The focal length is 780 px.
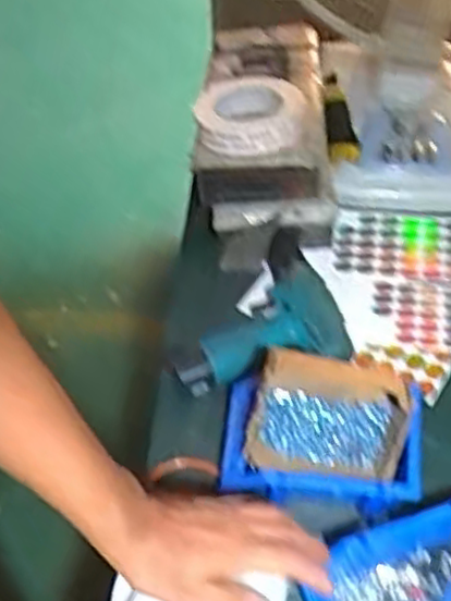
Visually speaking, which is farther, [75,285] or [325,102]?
[75,285]

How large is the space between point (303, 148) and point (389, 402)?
317 millimetres

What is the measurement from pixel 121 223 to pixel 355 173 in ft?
3.796

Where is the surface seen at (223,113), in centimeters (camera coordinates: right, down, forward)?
(-0.1, -21.0, 90.0)

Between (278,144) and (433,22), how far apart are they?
7.86 inches

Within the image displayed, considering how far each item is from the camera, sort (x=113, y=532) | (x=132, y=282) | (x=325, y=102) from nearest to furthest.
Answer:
(x=113, y=532)
(x=325, y=102)
(x=132, y=282)

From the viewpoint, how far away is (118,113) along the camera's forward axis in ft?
6.903

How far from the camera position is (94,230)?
6.940ft

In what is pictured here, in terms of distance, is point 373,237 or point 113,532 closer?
point 113,532

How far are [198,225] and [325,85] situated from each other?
25.5cm

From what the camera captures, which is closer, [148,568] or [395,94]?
[148,568]

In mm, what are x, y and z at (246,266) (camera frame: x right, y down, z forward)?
(25, -40, 920)

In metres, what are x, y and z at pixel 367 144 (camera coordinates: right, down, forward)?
(0.175, -0.192, 0.969)

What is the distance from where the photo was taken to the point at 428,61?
0.920 meters

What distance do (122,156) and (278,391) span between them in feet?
4.786

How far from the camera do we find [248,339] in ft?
2.643

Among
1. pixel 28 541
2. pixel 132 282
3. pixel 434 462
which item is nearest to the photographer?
pixel 434 462

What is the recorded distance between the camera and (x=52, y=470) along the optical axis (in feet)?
1.678

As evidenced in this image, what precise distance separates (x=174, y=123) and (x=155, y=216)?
225 millimetres

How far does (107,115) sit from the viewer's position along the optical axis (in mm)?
2137

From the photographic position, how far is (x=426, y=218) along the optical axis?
95.5 cm

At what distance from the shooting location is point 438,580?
69.4 centimetres

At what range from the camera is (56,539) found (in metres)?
1.353
